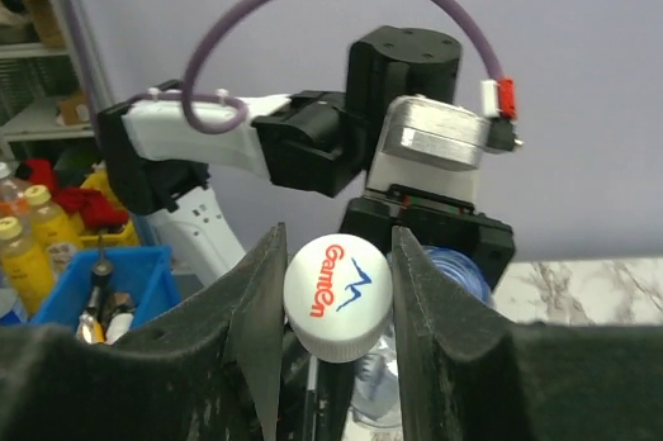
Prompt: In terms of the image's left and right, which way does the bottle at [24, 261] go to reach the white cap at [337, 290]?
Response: right

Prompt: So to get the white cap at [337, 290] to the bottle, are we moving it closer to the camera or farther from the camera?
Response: farther

